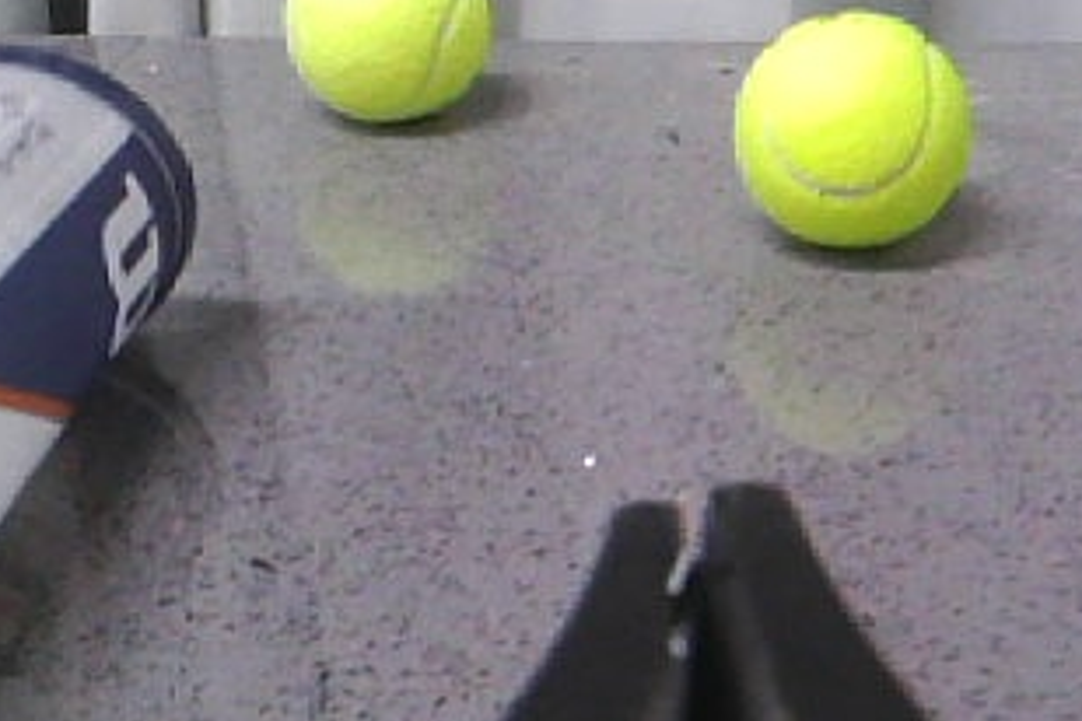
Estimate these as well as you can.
- Between the tennis ball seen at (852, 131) and the image centre, which has the smaller pixel x-coordinate, the centre or the object? Return JSON.
- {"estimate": "the centre"}
- Which way should a virtual pan shift the view, right or left, so that the tennis ball drifts toward the centre? Return JSON.
- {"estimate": "right"}
